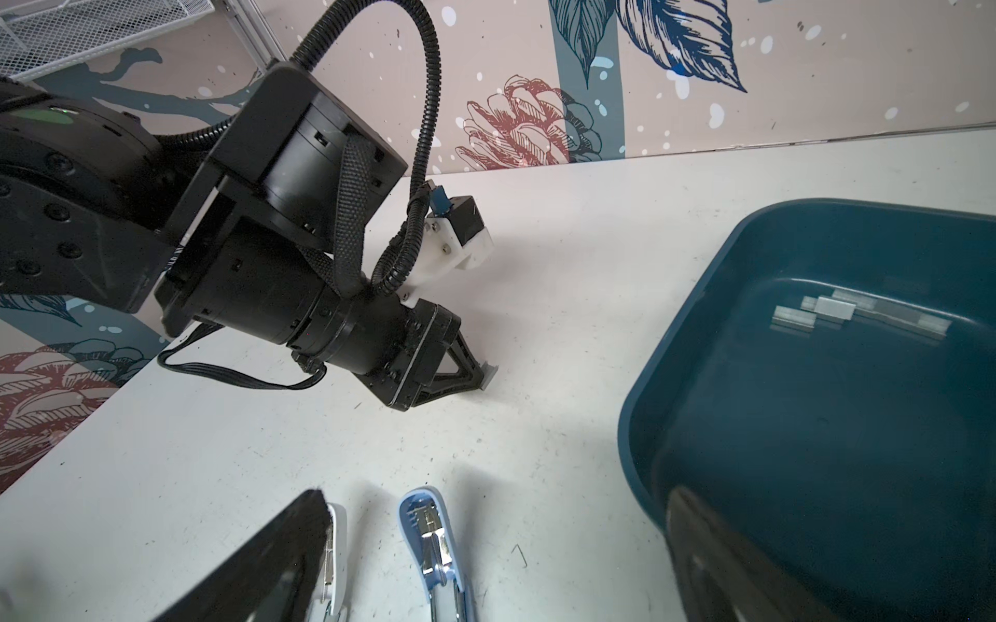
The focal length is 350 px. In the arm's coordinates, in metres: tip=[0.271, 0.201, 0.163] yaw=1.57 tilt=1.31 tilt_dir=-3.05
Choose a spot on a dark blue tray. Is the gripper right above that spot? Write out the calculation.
Dark blue tray: pixel (828, 433)
Going straight down, the gripper lands at: (578, 610)
Offset right in the picture ~ 0.161 m
Offset up in the picture ~ 0.069 m
Picture right, in the arm's axes = (cos(yaw), sin(yaw)) = (cos(1.57), sin(1.57)) = (0.001, 1.000)
Picture up, in the arm's axes = (-sin(yaw), cos(yaw)) = (-1.000, 0.001)
Move = offset right * picture right + offset up * picture up = 0.161 * (0.001, 1.000) + 0.069 * (-1.000, 0.001) = (-0.069, 0.161) m
Goal = tip + move = (0.271, 0.201) + (-0.069, 0.161) = (0.202, 0.362) m
Distance to move = sqrt((-0.069)**2 + 0.161**2) = 0.175 m
Lined up (within 0.02 m)? 0.175 >= 0.02, so no
